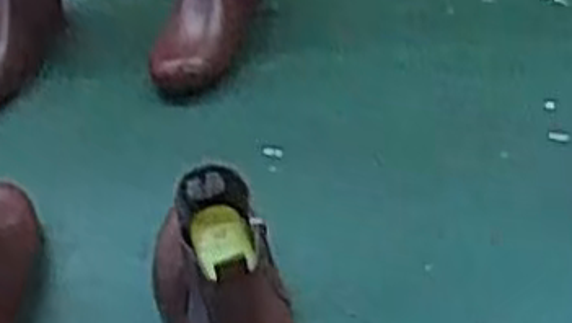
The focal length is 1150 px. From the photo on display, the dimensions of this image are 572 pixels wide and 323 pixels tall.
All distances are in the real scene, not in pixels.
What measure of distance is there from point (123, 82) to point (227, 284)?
490 mm

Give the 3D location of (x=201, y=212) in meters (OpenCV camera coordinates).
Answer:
(-0.053, 0.033, 0.732)

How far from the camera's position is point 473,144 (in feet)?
3.144

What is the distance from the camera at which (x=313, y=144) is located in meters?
0.978

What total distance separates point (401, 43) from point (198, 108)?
0.677 ft

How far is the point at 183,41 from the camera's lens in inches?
42.61

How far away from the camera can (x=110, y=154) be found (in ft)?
3.339

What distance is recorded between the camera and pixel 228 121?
3.304ft

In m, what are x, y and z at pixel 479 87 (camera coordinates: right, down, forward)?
(0.175, -0.067, 1.029)

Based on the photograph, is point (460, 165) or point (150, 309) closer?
point (150, 309)

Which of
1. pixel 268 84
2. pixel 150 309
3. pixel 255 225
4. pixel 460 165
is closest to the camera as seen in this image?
pixel 255 225

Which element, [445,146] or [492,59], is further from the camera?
[492,59]

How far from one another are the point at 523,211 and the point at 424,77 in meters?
0.223

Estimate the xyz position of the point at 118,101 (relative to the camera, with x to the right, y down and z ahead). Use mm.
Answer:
(-153, -54, 1086)

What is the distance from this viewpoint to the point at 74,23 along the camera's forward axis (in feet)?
3.929

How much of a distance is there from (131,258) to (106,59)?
290 mm

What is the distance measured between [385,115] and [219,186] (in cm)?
32.1

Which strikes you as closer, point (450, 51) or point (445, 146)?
point (445, 146)

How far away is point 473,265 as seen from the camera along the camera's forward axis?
816 millimetres

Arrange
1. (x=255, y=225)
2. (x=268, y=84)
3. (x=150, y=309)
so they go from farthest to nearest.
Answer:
(x=268, y=84) → (x=150, y=309) → (x=255, y=225)

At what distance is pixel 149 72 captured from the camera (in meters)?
1.090

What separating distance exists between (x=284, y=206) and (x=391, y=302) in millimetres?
149

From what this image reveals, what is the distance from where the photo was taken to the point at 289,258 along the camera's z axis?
86.7 centimetres
